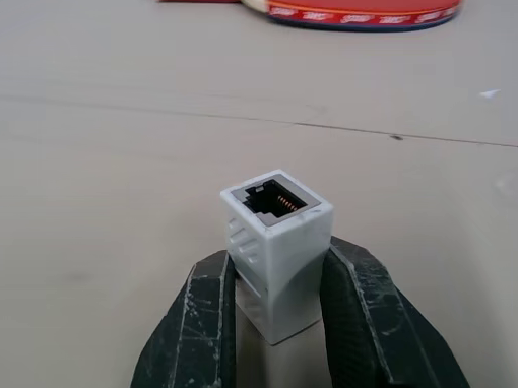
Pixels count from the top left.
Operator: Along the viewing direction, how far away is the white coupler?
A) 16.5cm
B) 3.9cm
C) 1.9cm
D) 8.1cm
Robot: D) 8.1cm
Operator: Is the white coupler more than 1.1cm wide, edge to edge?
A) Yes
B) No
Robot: A) Yes
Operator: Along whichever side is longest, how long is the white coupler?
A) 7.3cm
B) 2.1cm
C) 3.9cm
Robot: C) 3.9cm
